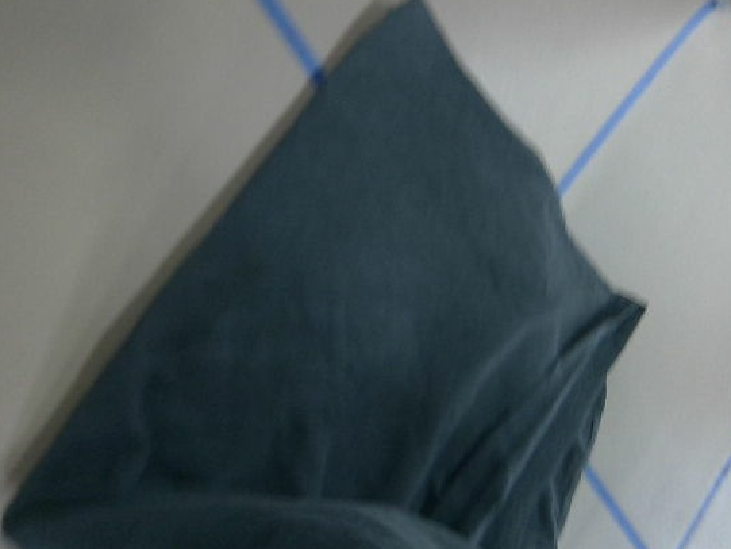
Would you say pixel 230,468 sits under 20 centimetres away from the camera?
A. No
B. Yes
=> A
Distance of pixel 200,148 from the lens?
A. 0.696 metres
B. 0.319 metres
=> B
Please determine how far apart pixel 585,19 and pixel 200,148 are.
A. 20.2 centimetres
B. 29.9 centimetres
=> B
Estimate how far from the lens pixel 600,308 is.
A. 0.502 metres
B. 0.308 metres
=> A
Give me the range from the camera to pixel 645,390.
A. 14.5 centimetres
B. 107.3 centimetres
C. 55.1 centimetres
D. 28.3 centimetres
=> C
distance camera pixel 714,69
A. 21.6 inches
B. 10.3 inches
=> A
